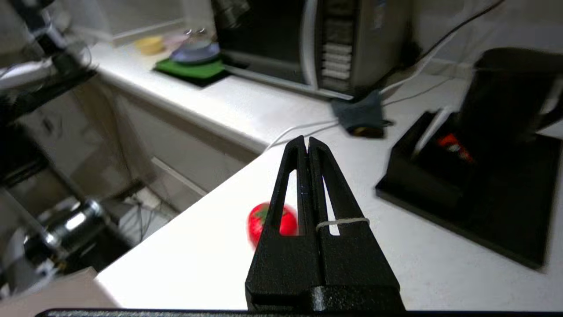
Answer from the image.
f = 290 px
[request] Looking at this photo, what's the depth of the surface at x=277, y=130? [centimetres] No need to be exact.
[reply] It's about 67 centimetres away.
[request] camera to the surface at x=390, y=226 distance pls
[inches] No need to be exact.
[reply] Close to 18 inches.
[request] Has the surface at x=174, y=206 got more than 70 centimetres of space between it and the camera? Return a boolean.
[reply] True
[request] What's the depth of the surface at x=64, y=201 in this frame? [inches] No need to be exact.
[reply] Estimated at 54 inches.
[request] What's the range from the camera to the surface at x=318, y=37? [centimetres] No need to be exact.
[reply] Roughly 65 centimetres.
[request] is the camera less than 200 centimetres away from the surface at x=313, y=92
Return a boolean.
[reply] True
